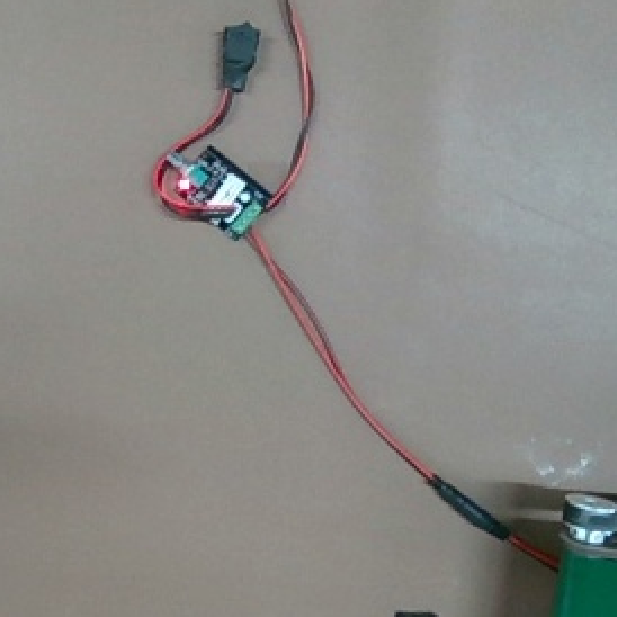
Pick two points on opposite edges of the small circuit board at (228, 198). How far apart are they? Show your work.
Physical size ~ 4.9 cm
Edge pixels: (190, 166), (254, 220)
Size in the image = sqrt((254 - 190)**2 + (220 - 166)**2) = 84 px
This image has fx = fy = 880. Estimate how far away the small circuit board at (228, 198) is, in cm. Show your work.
Distance from the camera = focal length * physical size / size in the image = 880 * 4.9 / 84 = 51.3 cm
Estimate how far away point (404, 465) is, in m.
0.540
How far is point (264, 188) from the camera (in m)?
0.526
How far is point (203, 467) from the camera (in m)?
0.542
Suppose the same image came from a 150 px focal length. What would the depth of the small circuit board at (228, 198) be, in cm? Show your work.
Distance from the camera = focal length * physical size / size in the image = 150 * 4.9 / 84 = 8.8 cm
